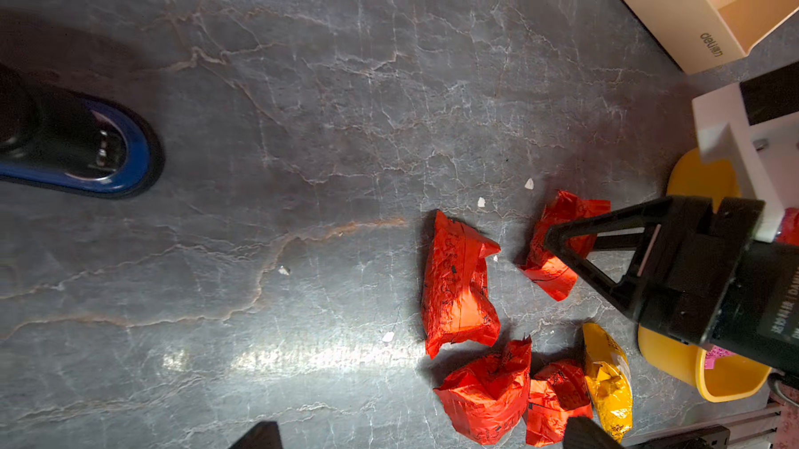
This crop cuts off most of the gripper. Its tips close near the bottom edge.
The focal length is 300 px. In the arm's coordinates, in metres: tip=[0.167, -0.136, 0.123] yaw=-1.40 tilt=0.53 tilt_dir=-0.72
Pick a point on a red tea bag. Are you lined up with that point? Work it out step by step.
Red tea bag: at (457, 309)
Spot straight below the gripper: (351, 320)
Gap right in the picture ≈ 0.062 m
Gap up in the picture ≈ 0.008 m
Picture right, in the arm's axes = (cos(yaw), sin(yaw)) = (cos(-1.40), sin(-1.40)) = (0.170, -0.985)
Picture up, in the arm's axes = (-sin(yaw), cos(yaw)) = (0.985, 0.170)
Move = gap right · picture right + gap up · picture up = 0.062 · (0.170, -0.985) + 0.008 · (0.985, 0.170) = (0.018, -0.060) m
New position = tip + move = (0.167, -0.136) + (0.018, -0.060) = (0.185, -0.196) m
Length of the move = √(0.018² + (-0.060)²) = 0.063 m
Lined up (within 0.02 m)? 0.063 ≥ 0.02, so no
